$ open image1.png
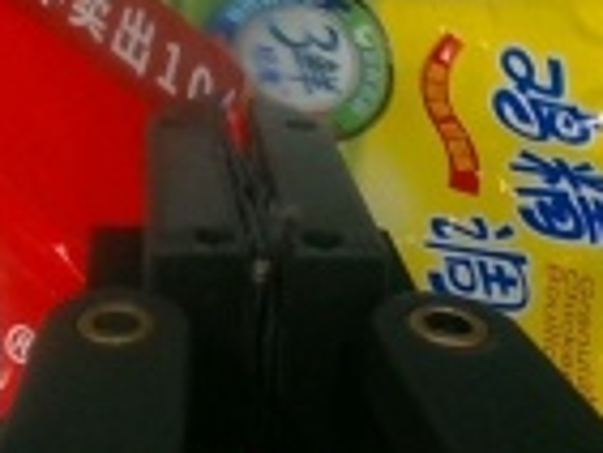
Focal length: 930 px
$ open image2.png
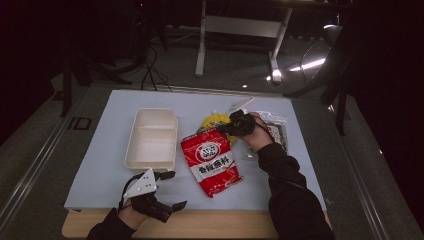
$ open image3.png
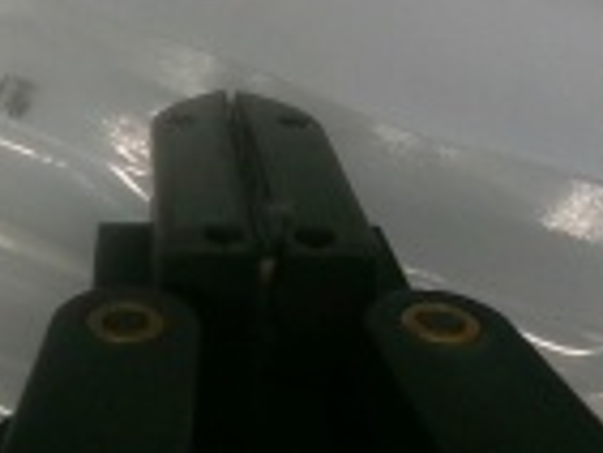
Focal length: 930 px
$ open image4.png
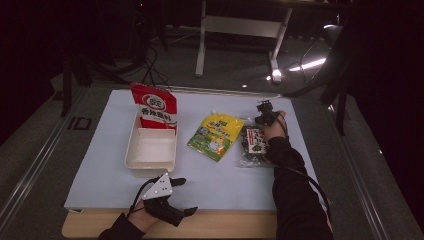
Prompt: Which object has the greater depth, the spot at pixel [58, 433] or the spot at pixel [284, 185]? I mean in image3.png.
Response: the spot at pixel [284, 185]

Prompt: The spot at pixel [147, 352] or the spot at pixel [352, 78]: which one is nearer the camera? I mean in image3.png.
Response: the spot at pixel [147, 352]

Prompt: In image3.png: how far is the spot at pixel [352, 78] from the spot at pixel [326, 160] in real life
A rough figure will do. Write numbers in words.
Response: three centimetres

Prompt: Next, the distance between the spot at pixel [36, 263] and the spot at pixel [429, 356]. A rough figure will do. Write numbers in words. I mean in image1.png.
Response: eight centimetres

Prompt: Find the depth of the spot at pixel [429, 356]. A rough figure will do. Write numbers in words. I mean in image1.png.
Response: seven centimetres

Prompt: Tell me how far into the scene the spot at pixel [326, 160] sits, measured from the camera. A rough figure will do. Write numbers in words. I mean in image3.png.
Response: nine centimetres

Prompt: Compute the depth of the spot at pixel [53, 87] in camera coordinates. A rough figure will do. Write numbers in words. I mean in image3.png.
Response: eleven centimetres

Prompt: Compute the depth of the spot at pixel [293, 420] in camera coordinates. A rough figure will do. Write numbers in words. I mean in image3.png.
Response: eight centimetres

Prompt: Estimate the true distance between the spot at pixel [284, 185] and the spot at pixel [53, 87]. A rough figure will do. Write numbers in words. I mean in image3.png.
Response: three centimetres

